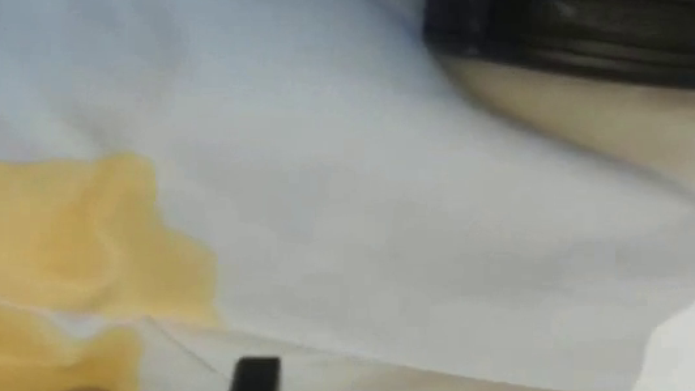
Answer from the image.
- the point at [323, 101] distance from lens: 295 mm.
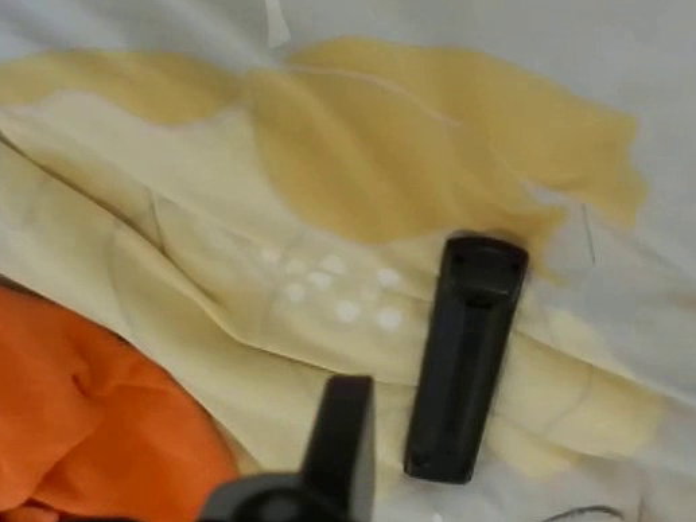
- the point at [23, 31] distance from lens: 548 mm.
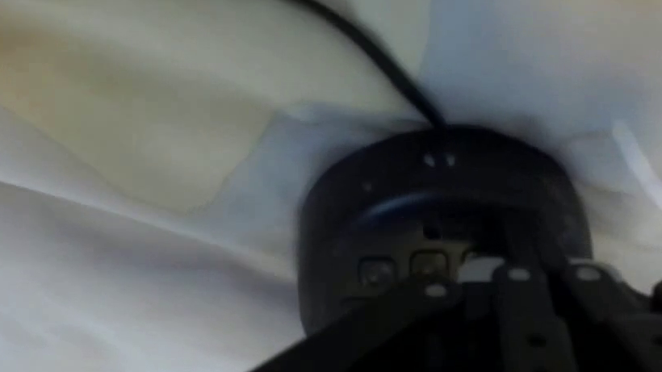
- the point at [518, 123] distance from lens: 178 mm.
